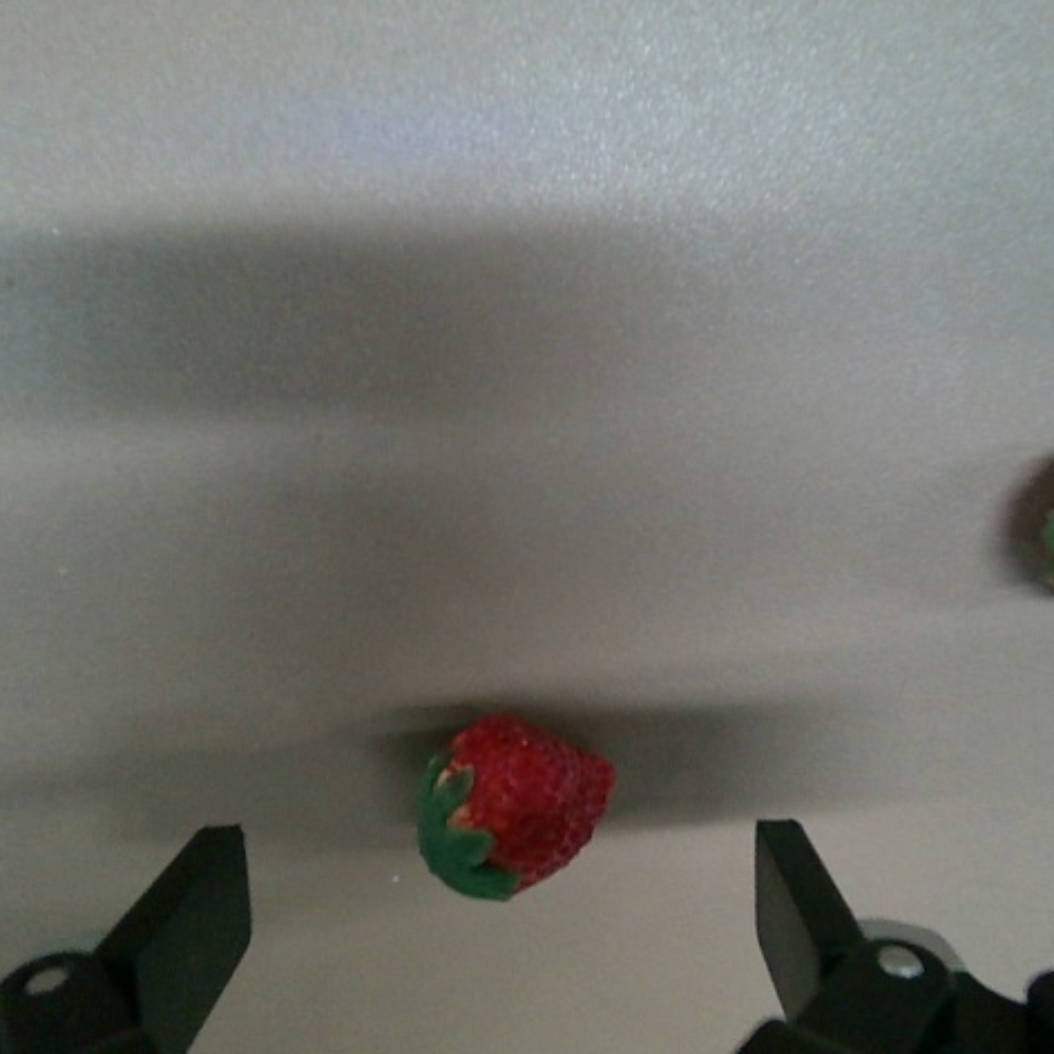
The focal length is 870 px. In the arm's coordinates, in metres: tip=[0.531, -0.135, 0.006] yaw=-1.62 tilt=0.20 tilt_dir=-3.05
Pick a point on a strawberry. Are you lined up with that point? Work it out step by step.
Strawberry: at (516, 798)
Going straight down, the gripper lands at: (502, 836)
Gap right in the image: about 0.003 m
Gap up in the image: about 0.016 m
Image right, in the arm's axes = (cos(yaw), sin(yaw)) = (cos(-1.62), sin(-1.62)) = (-0.049, -0.999)
Image up, in the arm's axes = (-sin(yaw), cos(yaw)) = (0.999, -0.049)
Move = gap right * image right + gap up * image up = 0.003 * (-0.049, -0.999) + 0.016 * (0.999, -0.049) = (0.016, -0.004) m
New position = tip + move = (0.531, -0.135) + (0.016, -0.004) = (0.547, -0.139) m
Length of the move = sqrt(0.016^2 + (-0.004)^2) = 0.016 m
Lined up (within 0.02 m)? 0.016 < 0.02, so yes
